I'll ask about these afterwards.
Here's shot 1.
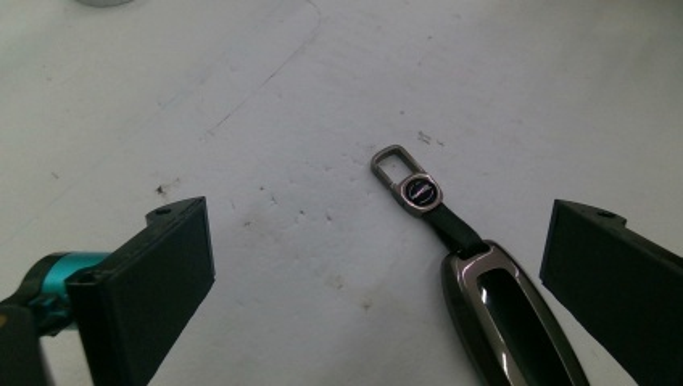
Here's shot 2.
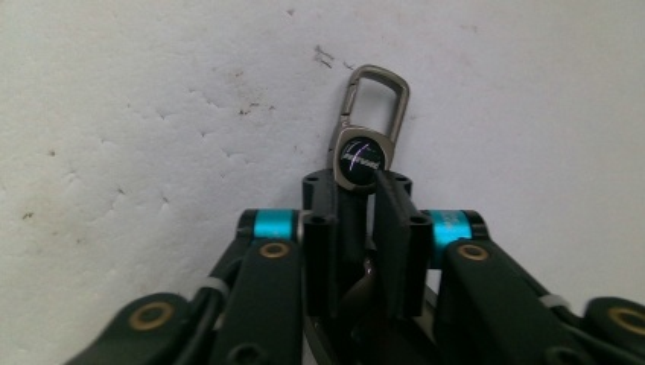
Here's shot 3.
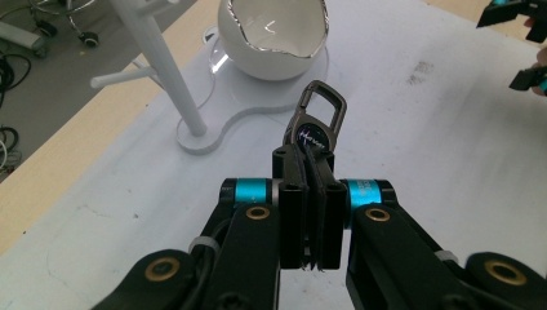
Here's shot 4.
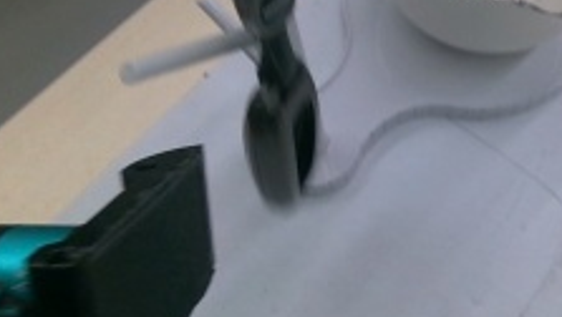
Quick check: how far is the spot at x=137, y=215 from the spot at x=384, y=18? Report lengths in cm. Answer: 29.2cm.
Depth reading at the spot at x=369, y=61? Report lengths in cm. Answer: 33.3cm.
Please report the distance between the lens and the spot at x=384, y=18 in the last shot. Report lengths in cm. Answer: 34.2cm.
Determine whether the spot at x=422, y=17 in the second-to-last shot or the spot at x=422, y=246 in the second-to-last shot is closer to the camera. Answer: The spot at x=422, y=246 in the second-to-last shot.
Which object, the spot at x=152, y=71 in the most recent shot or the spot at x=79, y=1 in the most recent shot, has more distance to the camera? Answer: The spot at x=79, y=1 in the most recent shot.
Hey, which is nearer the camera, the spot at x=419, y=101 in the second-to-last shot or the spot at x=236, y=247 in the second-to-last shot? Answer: The spot at x=236, y=247 in the second-to-last shot.
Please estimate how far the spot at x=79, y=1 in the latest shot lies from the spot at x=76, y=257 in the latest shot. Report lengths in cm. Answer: 127.7cm.
